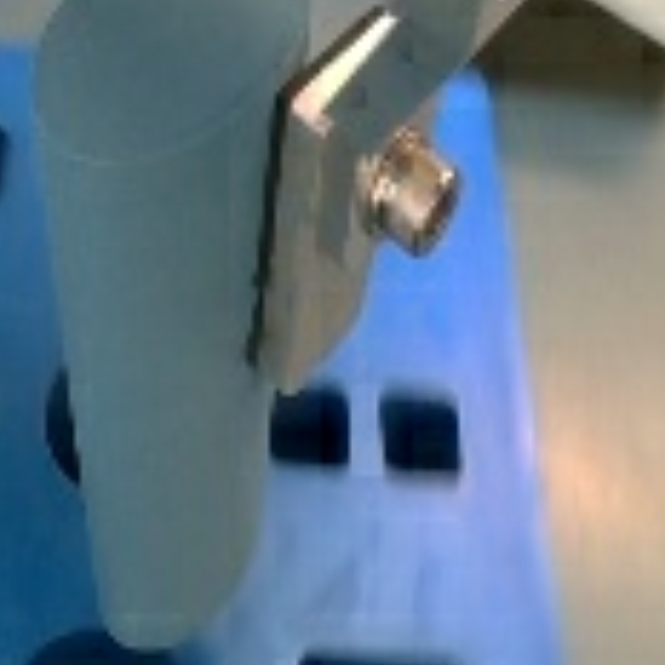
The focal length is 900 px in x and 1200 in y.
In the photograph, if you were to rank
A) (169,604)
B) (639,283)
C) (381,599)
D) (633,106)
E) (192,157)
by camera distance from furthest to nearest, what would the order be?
(633,106), (639,283), (381,599), (169,604), (192,157)

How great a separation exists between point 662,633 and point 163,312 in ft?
0.782

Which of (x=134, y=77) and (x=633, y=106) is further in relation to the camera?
(x=633, y=106)

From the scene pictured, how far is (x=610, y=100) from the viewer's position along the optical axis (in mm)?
424

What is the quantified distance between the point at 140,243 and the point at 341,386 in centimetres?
16.1

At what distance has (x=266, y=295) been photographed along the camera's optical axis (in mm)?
132

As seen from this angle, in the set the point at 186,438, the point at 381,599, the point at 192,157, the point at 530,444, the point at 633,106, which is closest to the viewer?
the point at 192,157

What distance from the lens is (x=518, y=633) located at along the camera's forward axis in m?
0.246

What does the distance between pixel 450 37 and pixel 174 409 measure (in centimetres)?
5.6

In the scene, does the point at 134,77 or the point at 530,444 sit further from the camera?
the point at 530,444

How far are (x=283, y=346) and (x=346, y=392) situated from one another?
0.140 meters

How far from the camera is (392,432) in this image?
0.939 ft

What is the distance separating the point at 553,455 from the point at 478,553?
0.287 feet

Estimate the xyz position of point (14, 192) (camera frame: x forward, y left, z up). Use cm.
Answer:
(28.9, 10.5, 3.6)

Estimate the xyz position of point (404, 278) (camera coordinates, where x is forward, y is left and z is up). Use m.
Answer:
(0.297, -0.022, 0.013)

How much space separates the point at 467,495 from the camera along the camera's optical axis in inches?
10.38

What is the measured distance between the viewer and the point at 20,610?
225 millimetres

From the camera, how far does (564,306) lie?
0.367m

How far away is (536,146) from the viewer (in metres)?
0.405

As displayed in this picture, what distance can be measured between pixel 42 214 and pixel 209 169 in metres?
0.190

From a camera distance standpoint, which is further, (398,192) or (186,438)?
(186,438)

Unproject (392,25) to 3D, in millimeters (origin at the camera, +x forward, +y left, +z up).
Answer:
(122, -7, 30)

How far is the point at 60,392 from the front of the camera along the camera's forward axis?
262 mm
